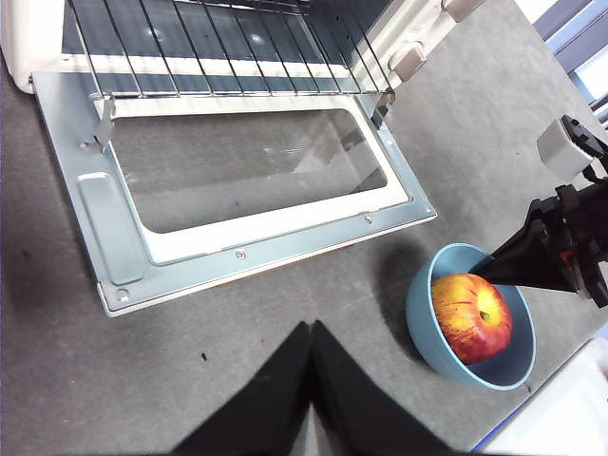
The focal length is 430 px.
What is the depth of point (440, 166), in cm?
53.1
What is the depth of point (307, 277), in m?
0.36
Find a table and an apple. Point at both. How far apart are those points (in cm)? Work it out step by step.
Table: pixel (238, 371), depth ≈ 29.5 cm
Apple: pixel (472, 316), depth ≈ 34.8 cm
Difference in the image plane ≈ 18.1 cm
Depth difference = 34.8 - 29.5 = 5.3 cm
Total distance = √(difference in the image plane² + depth difference²) = √(18.1² + 5.3²) = 18.9 cm
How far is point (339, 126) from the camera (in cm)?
47.0
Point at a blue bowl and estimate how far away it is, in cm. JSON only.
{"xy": [432, 328], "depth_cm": 33.0}
